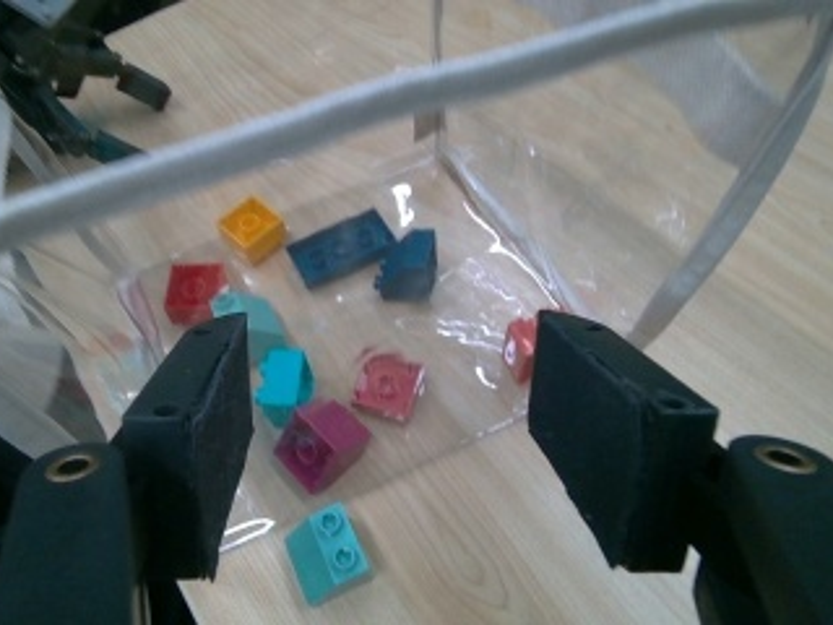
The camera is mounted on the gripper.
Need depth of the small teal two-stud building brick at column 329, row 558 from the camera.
24.1cm

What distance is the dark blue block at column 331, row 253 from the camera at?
35.2cm

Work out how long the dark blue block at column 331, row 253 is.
6.0cm

